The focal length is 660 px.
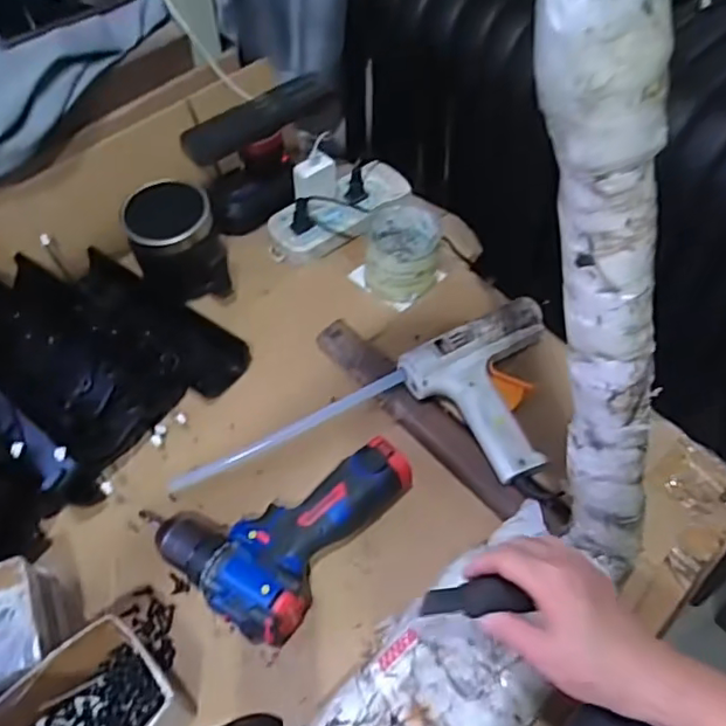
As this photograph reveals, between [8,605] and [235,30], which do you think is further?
[235,30]

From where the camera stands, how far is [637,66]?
30.5 cm

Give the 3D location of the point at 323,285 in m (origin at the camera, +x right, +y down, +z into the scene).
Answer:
(-0.047, -0.091, 0.777)

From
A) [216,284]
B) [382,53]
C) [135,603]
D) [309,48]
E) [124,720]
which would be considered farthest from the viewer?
[382,53]

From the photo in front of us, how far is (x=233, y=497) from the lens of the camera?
634 mm

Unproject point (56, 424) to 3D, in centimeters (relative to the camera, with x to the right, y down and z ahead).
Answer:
(-27.4, 5.5, 59.0)

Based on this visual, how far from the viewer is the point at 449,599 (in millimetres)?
459

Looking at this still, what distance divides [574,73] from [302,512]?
1.371 ft

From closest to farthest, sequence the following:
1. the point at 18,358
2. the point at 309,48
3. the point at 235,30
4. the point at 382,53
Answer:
the point at 18,358, the point at 235,30, the point at 309,48, the point at 382,53

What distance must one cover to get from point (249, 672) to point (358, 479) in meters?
0.184

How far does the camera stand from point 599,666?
0.374 metres

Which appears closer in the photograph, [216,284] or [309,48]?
[216,284]

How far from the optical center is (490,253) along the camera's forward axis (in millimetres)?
1049

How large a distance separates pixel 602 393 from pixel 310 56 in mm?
703

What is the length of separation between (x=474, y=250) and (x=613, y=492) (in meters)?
0.437

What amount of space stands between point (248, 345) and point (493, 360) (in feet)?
0.873

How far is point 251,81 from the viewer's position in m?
0.864

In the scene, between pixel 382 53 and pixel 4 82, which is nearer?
pixel 4 82

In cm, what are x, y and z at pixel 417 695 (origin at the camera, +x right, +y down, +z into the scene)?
(4.2, 25.1, 49.9)

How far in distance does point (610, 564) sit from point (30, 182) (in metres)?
0.705

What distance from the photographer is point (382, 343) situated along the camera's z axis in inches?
28.70

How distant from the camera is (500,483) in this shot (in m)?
0.619

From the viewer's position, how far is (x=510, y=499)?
61.7 centimetres
